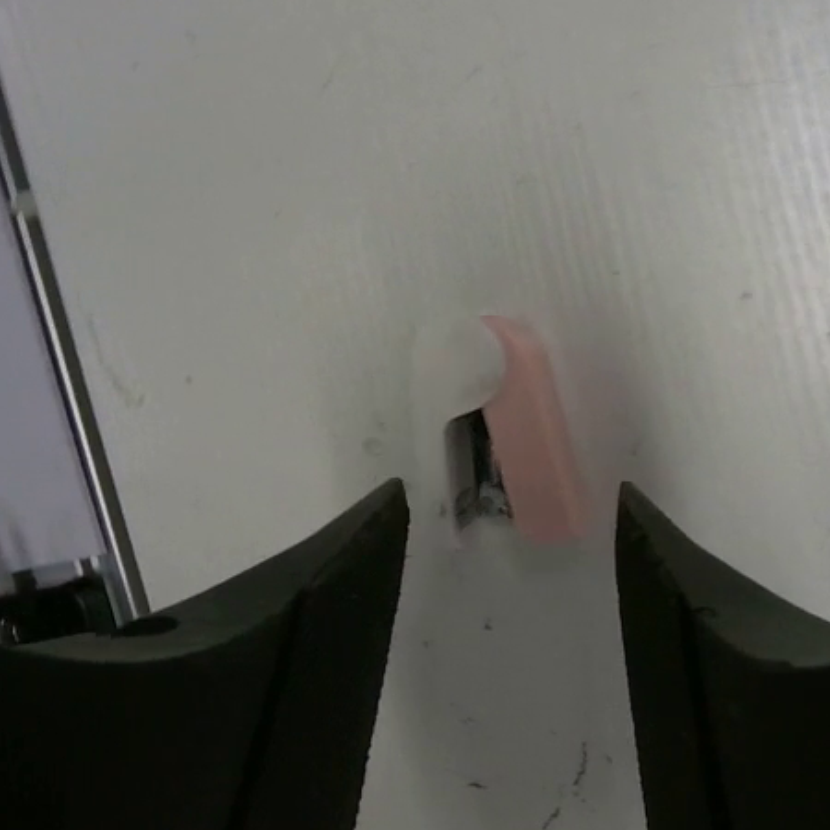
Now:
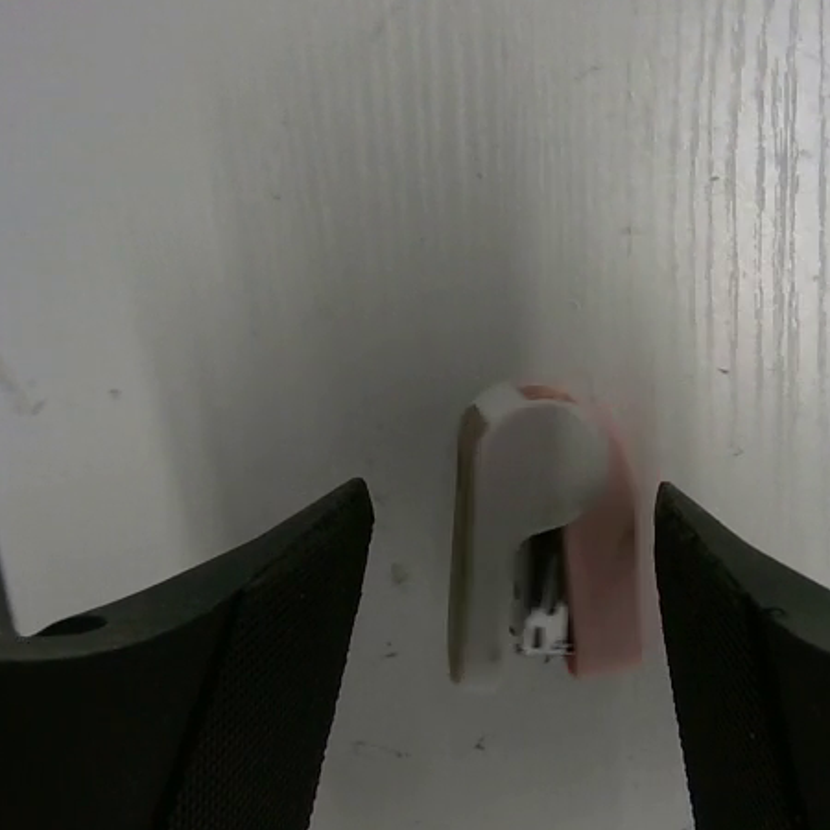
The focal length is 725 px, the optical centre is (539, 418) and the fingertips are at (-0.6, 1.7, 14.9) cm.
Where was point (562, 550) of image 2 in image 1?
[486, 430]
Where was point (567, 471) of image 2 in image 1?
[474, 368]
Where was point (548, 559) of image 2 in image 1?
[484, 441]
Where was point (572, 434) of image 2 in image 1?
[473, 340]
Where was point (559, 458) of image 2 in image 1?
[467, 356]
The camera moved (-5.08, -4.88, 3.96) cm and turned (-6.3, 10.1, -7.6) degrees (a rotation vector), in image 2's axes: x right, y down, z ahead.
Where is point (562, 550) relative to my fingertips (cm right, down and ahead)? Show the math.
Match in image 1: (486, 430)
Lens distortion: small
Corrected for the turn = (486, 430) rotated by (6.3, -10.1, 7.6) degrees = (358, 333)
Parallax in y = 333 − 550 = -217 px
Pixels from centre = 333 − 418 = -85 px
Depth = (focal length × move down − pixels from centre × move ahead) / parallax = (725 × (-4.88) − (-85) × 3.96) / (-217) = (-3538 − (-336.6)) / (-217) = -3201.4 / (-217) = 14.8 cm
Right of the camera = (x − centre x) × depth / focal length = (562 − 539) × 14.8 / 725 = 0.5 cm
Down from the camera = (y − centre y) × depth / focal length = (550 − 418) × 14.8 / 725 = 2.7 cm
Offset = (right, down, depth) − fingertips = (0.5, 2.7, 14.8) − (-0.6, 1.7, 14.9) = (1.1, 1.0, -0.1) cm
If I closed now, would that point be between the fingertips? yes
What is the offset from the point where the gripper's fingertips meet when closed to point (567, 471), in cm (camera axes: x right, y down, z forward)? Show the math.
Match in image 1: (474, 368)
Lens distortion: small
Corrected for the turn = (474, 368) rotated by (6.3, -10.1, 7.6) degrees = (353, 267)
Parallax in x = 353 − 567 = -214 px
Pixels from centre = 353 − 539 = -186 px
Depth = (focal length × move right − pixels from centre × move ahead) / parallax = (725 × (-5.08) − (-186) × 3.96) / (-214) = (-3683 − (-736.56)) / (-214) = -2946.44 / (-214) = 13.8 cm
Right of the camera = (x − centre x) × depth / focal length = (567 − 539) × 13.8 / 725 = 0.5 cm
Down from the camera = (y − centre y) × depth / focal length = (471 − 418) × 13.8 / 725 = 1.0 cm
Offset = (right, down, depth) − fingertips = (0.5, 1.0, 13.8) − (-0.6, 1.7, 14.9) = (1.1, -0.7, -1.1) cm
If I closed now, would that point be between the fingertips? maybe
